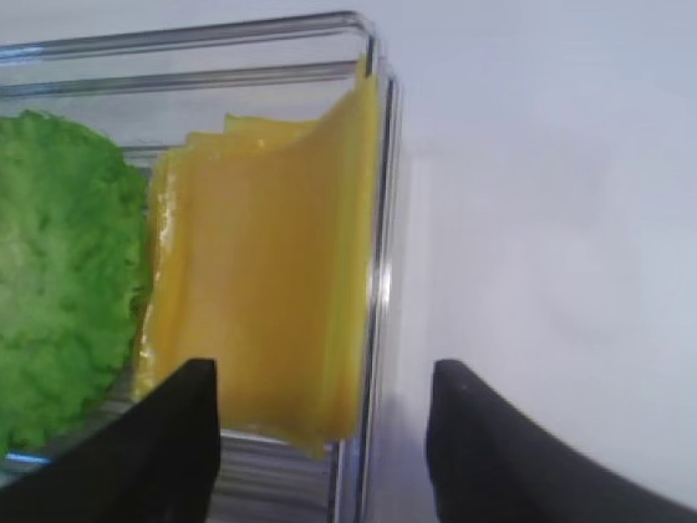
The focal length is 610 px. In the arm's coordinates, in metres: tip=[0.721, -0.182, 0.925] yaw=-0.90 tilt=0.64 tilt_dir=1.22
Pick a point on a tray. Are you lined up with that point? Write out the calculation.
Tray: at (288, 507)
Spot straight below the gripper: (346, 402)
Gap right in the picture: about -0.038 m
Gap up in the picture: about -0.035 m
Picture right, in the arm's axes = (cos(yaw), sin(yaw)) = (cos(-0.90), sin(-0.90)) = (0.622, -0.783)
Picture up, in the arm's axes = (-sin(yaw), cos(yaw)) = (0.783, 0.622)
Move = gap right * picture right + gap up * picture up = -0.038 * (0.622, -0.783) + (-0.035) * (0.783, 0.622) = (-0.051, 0.008) m
Goal = tip + move = (0.721, -0.182) + (-0.051, 0.008) = (0.670, -0.174) m
Distance to move = sqrt((-0.051)^2 + 0.008^2) = 0.052 m
Lined up (within 0.02 m)? 0.052 >= 0.02, so no
